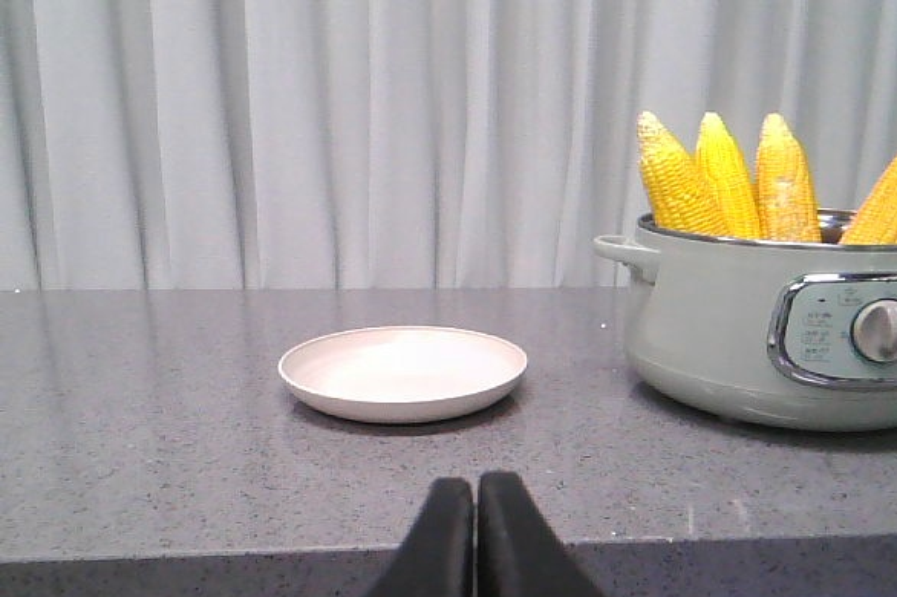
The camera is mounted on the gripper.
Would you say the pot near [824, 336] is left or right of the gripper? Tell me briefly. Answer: Right, I think.
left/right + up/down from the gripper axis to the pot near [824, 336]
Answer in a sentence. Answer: Shift 22.3 cm right and 10.2 cm down.
